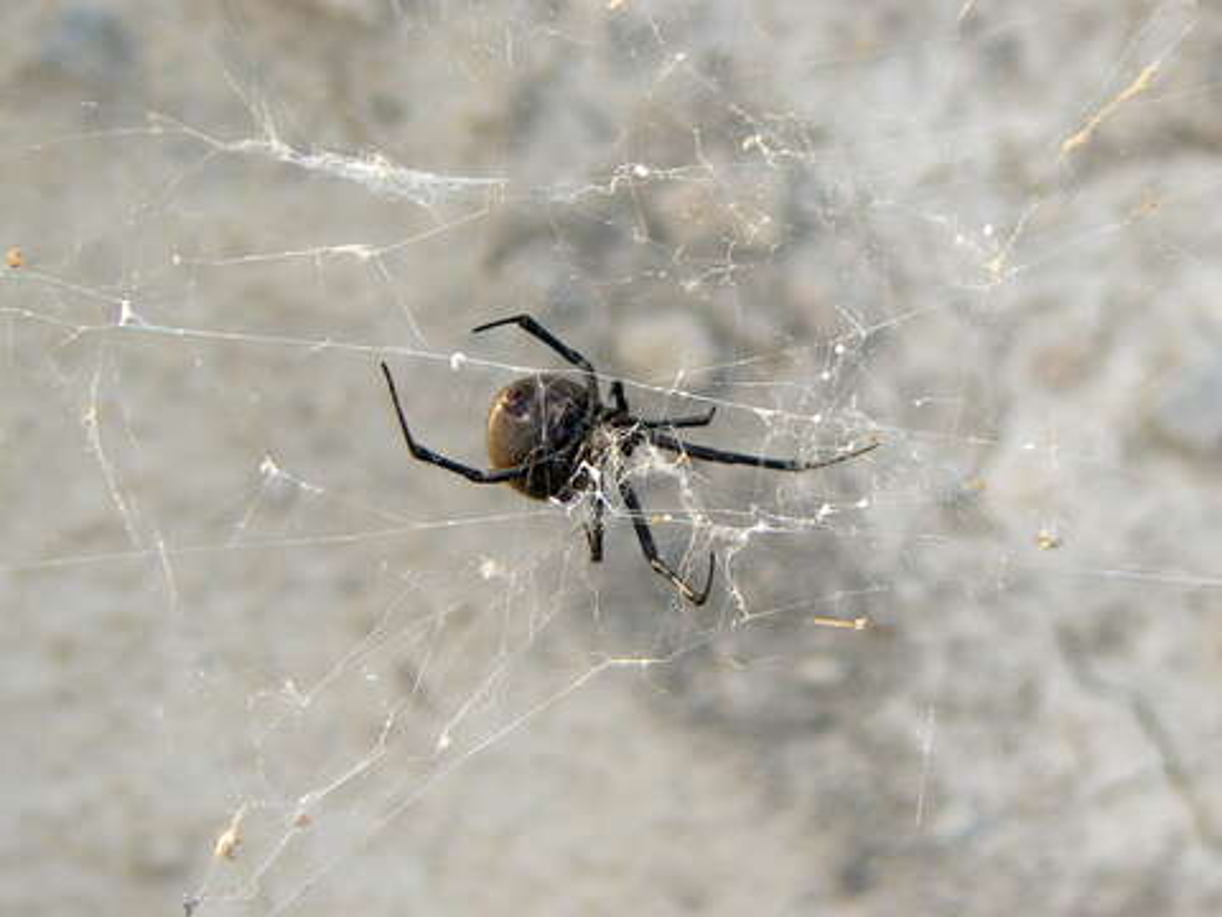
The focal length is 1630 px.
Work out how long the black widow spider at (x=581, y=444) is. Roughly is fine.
Around 3 cm, longest side.
